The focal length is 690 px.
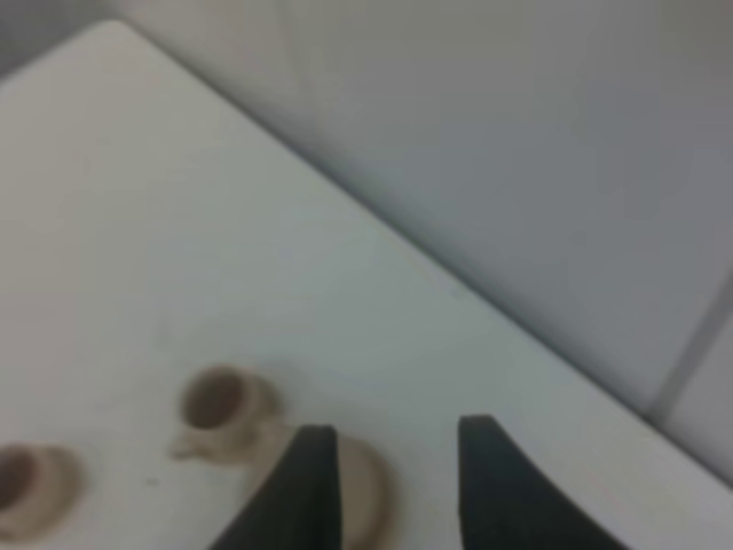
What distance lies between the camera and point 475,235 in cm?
52.7

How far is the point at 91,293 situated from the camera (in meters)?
0.620

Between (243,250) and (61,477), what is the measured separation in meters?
0.236

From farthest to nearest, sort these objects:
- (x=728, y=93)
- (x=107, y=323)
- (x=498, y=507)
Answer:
(x=107, y=323) > (x=728, y=93) > (x=498, y=507)

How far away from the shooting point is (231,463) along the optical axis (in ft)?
1.670

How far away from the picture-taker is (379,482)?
18.58 inches

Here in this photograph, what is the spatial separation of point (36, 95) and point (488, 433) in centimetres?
82.7

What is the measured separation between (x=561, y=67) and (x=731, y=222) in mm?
104

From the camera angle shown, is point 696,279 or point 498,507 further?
point 696,279

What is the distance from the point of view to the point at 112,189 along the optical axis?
0.691 meters

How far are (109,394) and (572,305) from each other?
0.366 meters

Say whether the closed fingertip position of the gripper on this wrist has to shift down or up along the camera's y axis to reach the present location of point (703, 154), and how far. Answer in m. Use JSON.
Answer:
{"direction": "up", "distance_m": 0.083}

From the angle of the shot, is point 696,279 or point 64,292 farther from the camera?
point 64,292

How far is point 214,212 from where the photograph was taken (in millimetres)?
655

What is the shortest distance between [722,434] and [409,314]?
0.773 feet

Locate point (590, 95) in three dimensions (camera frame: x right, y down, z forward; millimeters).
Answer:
(105, -85, 323)

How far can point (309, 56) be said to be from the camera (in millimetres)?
537

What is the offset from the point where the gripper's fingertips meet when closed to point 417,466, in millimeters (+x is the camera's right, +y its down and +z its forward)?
(33, 102, 371)

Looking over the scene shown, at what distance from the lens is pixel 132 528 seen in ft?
1.624

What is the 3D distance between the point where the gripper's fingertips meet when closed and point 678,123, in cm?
23.5

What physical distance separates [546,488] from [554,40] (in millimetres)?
270

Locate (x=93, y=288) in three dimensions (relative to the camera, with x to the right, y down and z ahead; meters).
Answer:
(-0.243, 0.008, 0.624)

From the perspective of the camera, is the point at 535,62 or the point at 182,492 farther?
the point at 182,492

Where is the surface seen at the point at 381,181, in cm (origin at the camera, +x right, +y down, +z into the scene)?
(1.5, -8.4, 59.1)

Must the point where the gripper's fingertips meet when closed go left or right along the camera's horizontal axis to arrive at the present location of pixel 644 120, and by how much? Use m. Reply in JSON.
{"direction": "right", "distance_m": 0.119}

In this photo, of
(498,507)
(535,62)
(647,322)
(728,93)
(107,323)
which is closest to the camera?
(498,507)

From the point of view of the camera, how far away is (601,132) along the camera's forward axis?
0.334m
